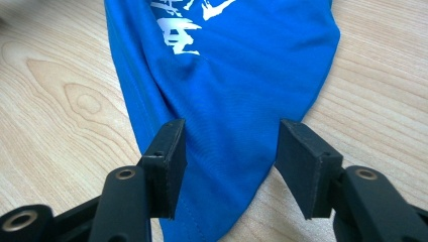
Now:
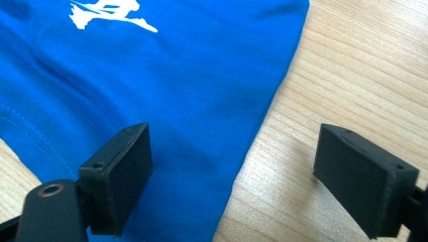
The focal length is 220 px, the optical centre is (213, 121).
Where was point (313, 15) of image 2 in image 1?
[344, 44]
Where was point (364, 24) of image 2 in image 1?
[398, 50]
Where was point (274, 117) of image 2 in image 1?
hidden
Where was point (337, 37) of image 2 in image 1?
[368, 64]
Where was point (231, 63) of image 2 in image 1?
[267, 90]
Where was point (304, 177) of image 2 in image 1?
hidden
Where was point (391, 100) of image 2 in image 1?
[427, 123]
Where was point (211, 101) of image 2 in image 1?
[249, 123]
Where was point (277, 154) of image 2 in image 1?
hidden
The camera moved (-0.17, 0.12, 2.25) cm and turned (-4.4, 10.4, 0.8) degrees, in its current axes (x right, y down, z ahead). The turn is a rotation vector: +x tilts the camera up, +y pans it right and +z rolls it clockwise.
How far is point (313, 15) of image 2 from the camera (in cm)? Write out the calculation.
Match in image 1: (344, 44)
Lens distortion: small
Without the rotation = (344, 44) rotated by (4.4, -10.4, -0.8) degrees = (296, 30)
Parallax in x = 296 - 313 = -17 px
Pixels from centre = 296 - 213 = 83 px
Depth = (focal length · move right - pixels from centre · move ahead) / parallax = (220 · (-0.17) - 83 · 2.25) / (-17) = (-37.4 - 186.75) / (-17) = -224.15 / (-17) = 13.2 cm
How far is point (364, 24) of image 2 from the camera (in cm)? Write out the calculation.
Match in image 1: (398, 50)
Lens distortion: small
Without the rotation = (398, 50) rotated by (4.4, -10.4, -0.8) degrees = (341, 39)
Parallax in x = 341 - 364 = -23 px
Pixels from centre = 341 - 213 = 128 px
Depth = (focal length · move right - pixels from centre · move ahead) / parallax = (220 · (-0.17) - 128 · 2.25) / (-23) = (-37.4 - 288) / (-23) = -325.4 / (-23) = 14.1 cm
